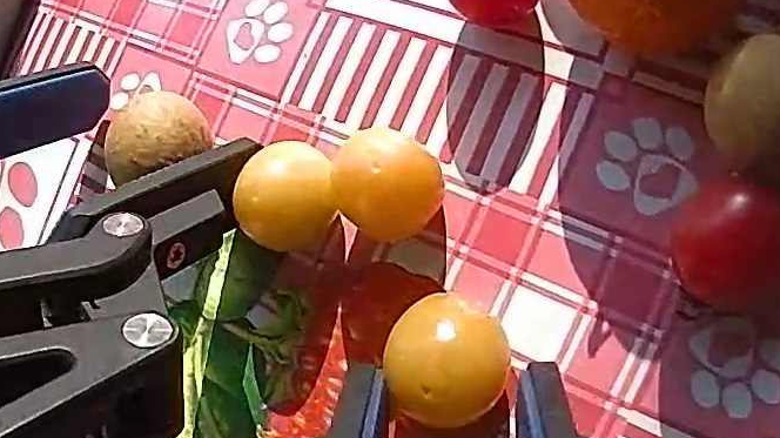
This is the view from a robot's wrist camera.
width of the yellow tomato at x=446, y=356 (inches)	1
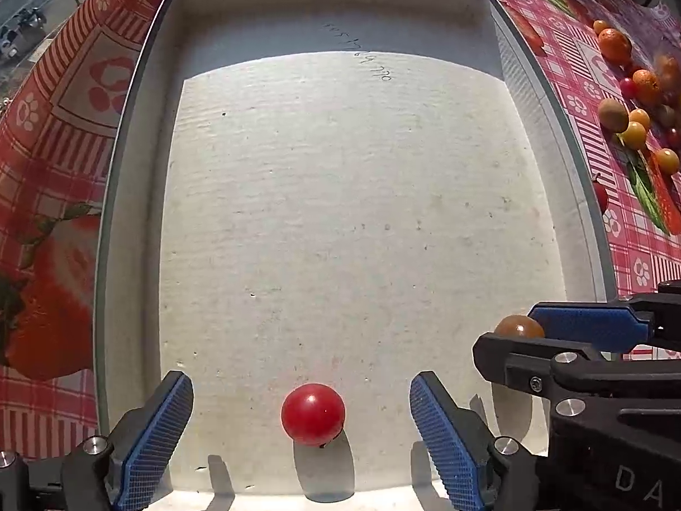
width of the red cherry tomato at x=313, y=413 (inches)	1
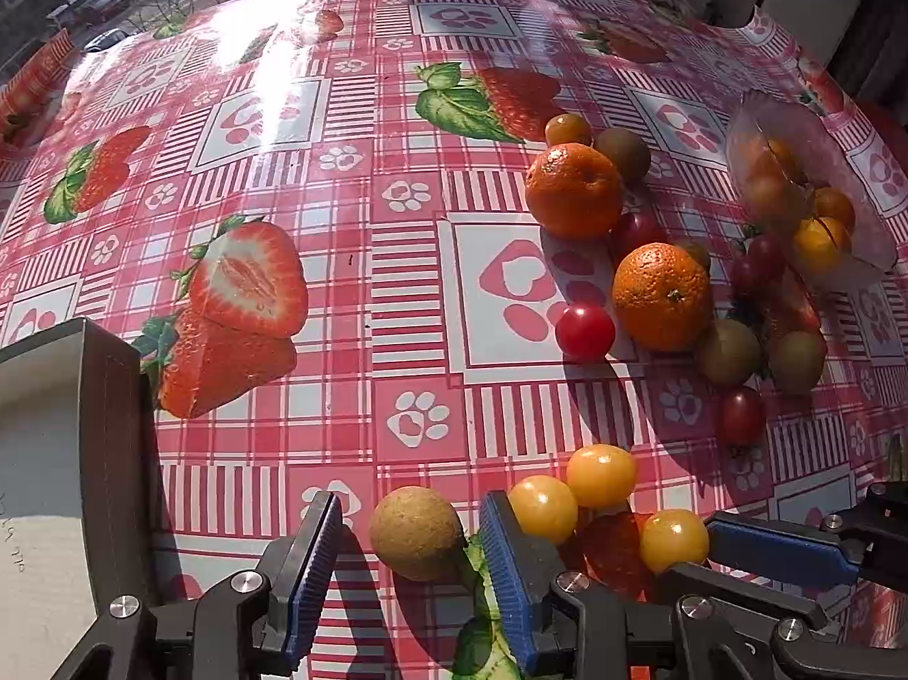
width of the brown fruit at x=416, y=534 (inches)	1
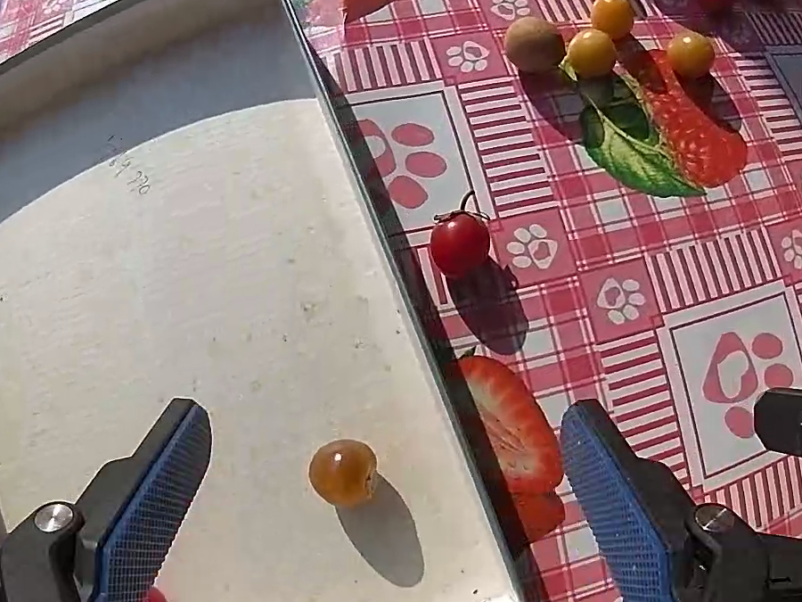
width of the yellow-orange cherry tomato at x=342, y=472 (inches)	1
